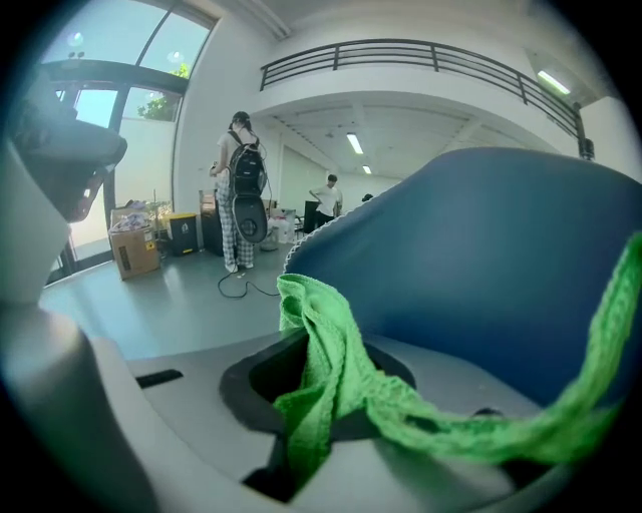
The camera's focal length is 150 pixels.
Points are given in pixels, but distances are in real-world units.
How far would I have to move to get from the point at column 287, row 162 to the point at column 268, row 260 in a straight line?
Approximately 3.19 meters.
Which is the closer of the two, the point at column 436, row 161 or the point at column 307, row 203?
The point at column 436, row 161.
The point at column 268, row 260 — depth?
Approximately 1.81 meters.
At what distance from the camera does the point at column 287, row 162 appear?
Approximately 3.70 meters.
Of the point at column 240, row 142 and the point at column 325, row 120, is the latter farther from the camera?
Yep.
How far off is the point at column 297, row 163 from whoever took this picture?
Approximately 4.10 meters.
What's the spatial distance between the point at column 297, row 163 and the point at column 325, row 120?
Approximately 1.71 meters.
